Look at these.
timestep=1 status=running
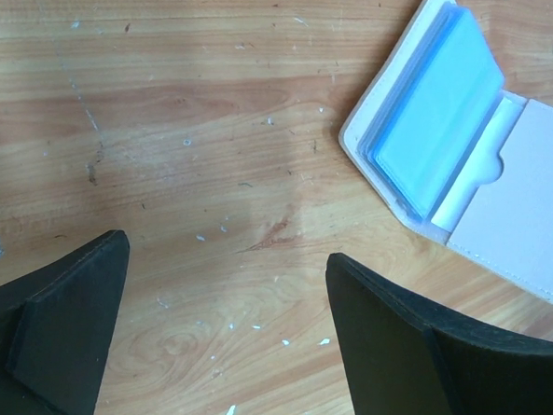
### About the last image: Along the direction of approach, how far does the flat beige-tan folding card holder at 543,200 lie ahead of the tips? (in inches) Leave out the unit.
2.2

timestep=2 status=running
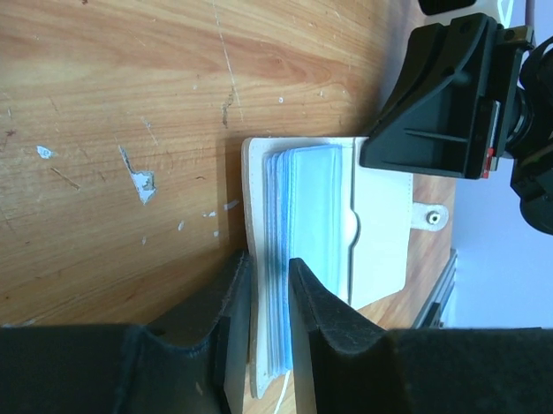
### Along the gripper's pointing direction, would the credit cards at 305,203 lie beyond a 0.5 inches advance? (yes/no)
yes

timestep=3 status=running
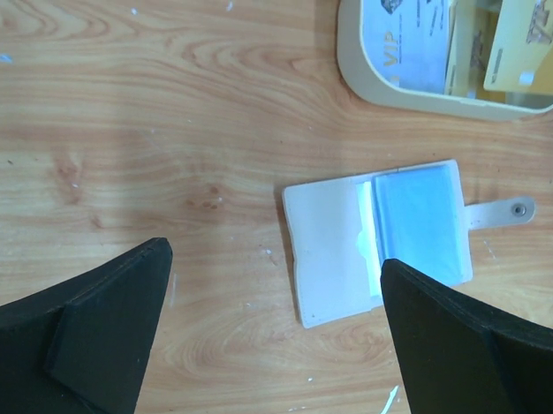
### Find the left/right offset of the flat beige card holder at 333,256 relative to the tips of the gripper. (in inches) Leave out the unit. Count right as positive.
1.8

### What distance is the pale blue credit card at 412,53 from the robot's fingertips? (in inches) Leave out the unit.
9.2

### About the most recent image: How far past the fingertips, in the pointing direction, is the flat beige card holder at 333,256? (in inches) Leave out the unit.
3.1

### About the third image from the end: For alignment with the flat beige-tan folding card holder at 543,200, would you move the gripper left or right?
right

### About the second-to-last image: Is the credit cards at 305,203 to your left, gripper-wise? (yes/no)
no

